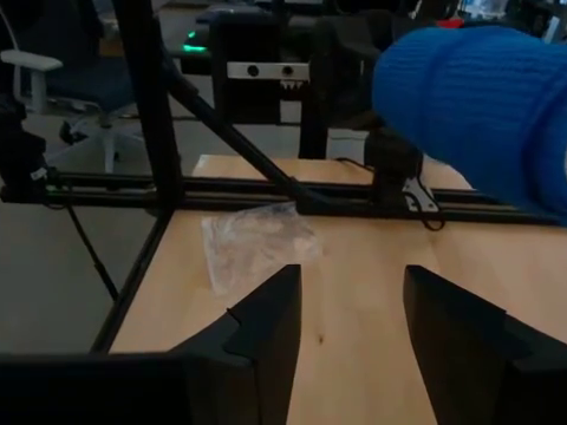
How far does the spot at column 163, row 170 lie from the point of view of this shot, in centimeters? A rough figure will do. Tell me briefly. The spot at column 163, row 170 lies at roughly 62 centimeters from the camera.
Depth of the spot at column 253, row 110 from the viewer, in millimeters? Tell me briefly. The spot at column 253, row 110 lies at roughly 240 millimeters from the camera.
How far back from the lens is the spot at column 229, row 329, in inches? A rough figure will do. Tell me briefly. From the lens, the spot at column 229, row 329 is about 3 inches away.
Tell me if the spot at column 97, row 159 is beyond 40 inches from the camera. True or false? True
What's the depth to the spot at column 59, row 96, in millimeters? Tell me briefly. From the viewpoint of this photo, the spot at column 59, row 96 is 1883 millimeters away.
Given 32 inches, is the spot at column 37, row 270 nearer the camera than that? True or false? False
